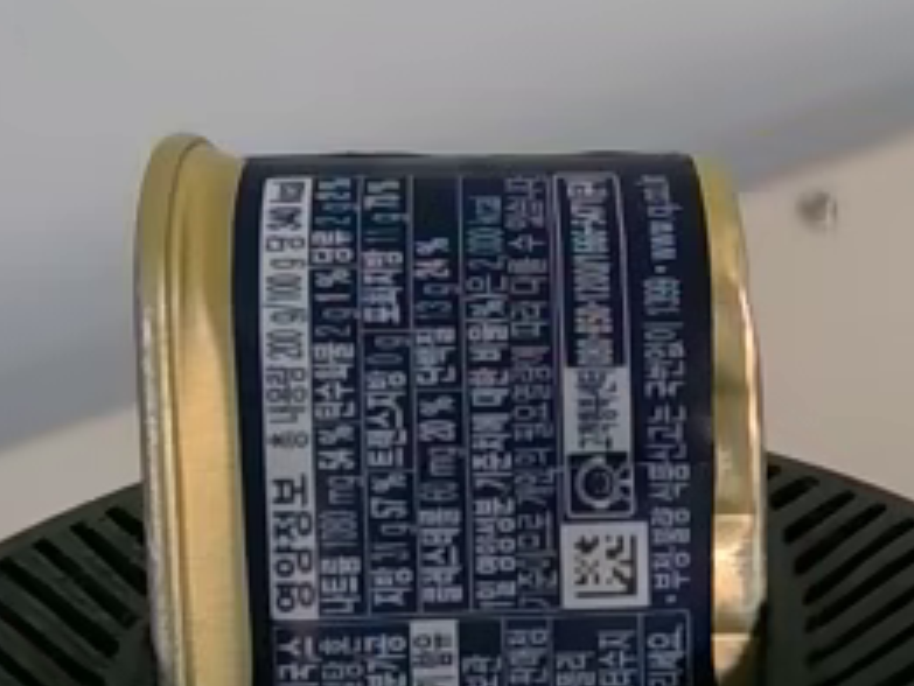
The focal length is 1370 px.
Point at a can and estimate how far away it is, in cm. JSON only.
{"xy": [453, 393], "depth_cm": 10.1}
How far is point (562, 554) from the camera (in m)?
0.102
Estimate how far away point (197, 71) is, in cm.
39.5
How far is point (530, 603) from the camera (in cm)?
10.2
